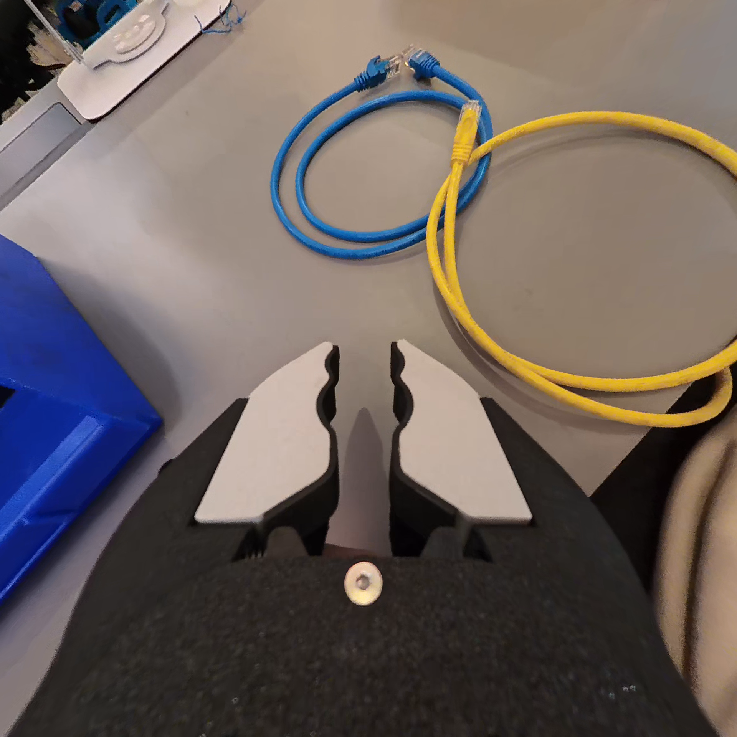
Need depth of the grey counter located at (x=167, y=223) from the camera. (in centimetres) 27.2 cm
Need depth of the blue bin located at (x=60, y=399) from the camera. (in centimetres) 13.9 cm
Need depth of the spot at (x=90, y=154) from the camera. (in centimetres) 34.0 cm
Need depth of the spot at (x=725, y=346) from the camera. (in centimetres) 14.5 cm
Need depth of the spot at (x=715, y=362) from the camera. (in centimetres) 13.8 cm
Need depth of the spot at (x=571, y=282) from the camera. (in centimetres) 17.1 cm
